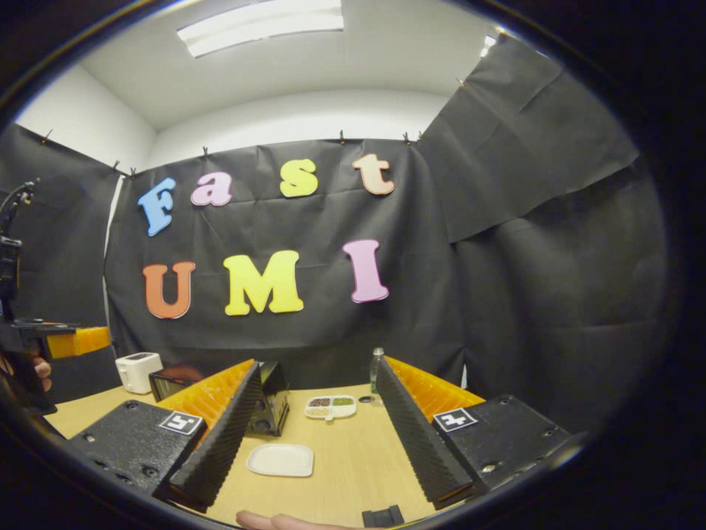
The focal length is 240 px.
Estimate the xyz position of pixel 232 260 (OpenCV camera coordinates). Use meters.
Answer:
(-0.549, -0.024, 0.980)

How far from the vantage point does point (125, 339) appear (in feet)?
2.396

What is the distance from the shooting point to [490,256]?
2.832 ft

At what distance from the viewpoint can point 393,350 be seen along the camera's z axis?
0.985 meters

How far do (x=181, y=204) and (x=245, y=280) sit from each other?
24.75 inches

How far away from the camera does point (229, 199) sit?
1.036 metres

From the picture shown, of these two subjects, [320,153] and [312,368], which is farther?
[320,153]

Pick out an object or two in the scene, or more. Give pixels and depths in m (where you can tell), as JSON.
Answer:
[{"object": "white plate", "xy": [280, 460]}, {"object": "divided dish", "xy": [330, 407], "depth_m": 0.614}]

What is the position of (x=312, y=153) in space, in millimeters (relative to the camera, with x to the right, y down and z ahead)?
(-205, -727, 1198)

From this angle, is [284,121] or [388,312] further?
[284,121]

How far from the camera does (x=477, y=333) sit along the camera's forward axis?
93.3cm

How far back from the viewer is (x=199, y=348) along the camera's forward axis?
2.723 feet

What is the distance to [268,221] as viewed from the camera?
1.064 metres

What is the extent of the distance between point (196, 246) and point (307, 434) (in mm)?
1019

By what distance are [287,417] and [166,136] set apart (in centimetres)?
272.8

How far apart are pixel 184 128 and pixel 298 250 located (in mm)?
2024

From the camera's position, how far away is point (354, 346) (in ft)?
3.157

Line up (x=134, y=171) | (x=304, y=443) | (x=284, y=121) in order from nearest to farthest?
1. (x=304, y=443)
2. (x=134, y=171)
3. (x=284, y=121)
